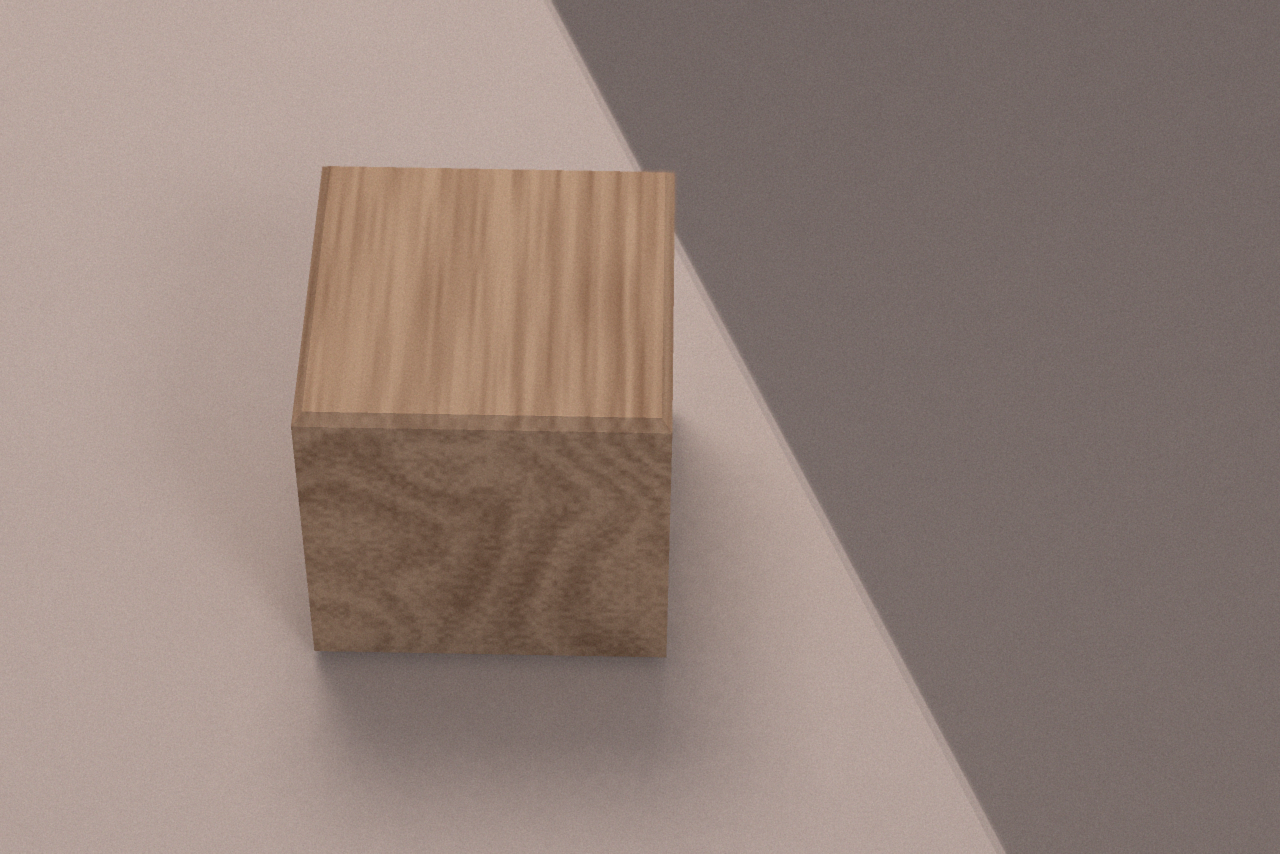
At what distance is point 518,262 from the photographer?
42.3 centimetres

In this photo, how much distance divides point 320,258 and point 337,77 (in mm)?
104

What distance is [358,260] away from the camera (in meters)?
0.423

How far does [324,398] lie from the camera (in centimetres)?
40.6

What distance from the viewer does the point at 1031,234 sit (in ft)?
6.044

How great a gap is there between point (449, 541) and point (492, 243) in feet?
0.133

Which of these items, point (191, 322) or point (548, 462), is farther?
point (191, 322)

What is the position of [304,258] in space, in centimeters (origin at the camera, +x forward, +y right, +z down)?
(49.2, -5.2, -2.6)

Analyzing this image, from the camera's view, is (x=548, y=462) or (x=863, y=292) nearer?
(x=548, y=462)

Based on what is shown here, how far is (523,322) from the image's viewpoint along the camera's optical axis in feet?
1.363

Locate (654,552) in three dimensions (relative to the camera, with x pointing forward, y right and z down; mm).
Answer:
(422, 2, 17)

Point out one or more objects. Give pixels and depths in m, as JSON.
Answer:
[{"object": "block", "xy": [488, 411], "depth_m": 0.405}]

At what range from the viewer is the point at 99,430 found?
18.41 inches

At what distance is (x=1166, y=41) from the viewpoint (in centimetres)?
195.9

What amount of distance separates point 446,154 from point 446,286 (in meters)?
0.093

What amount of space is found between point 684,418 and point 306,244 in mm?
69

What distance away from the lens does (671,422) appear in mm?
405

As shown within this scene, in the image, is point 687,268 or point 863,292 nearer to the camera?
point 687,268
